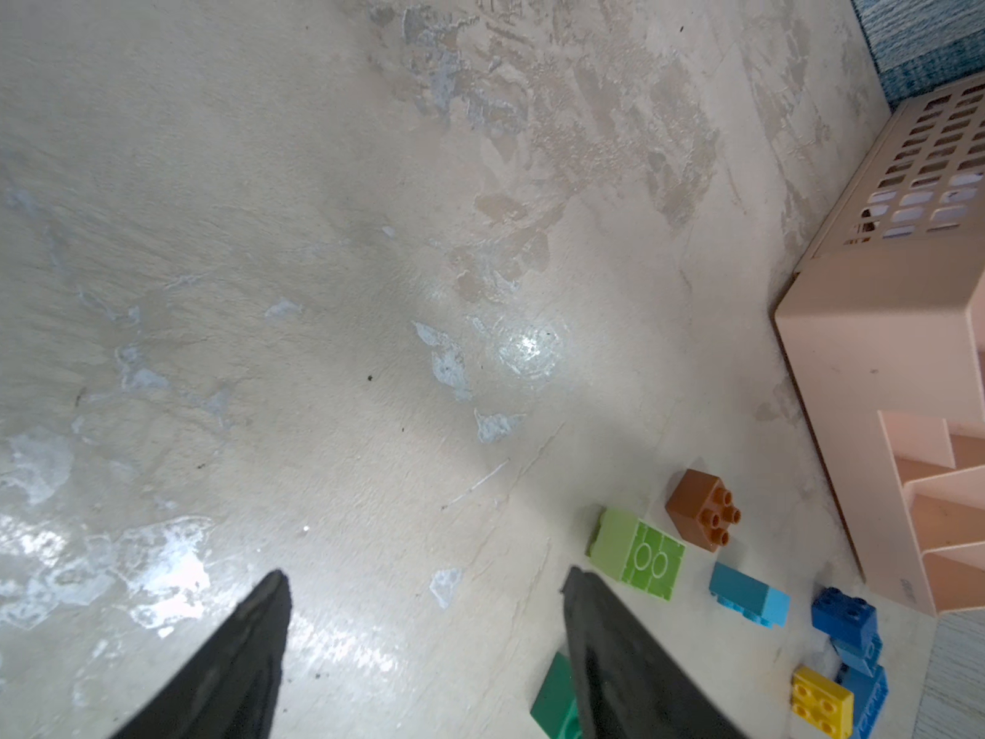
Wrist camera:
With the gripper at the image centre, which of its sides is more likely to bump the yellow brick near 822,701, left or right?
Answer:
Right
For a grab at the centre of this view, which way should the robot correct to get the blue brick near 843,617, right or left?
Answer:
Right
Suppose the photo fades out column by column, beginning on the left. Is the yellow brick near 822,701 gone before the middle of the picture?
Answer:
No
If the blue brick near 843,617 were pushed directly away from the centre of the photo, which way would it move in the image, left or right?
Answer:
Right
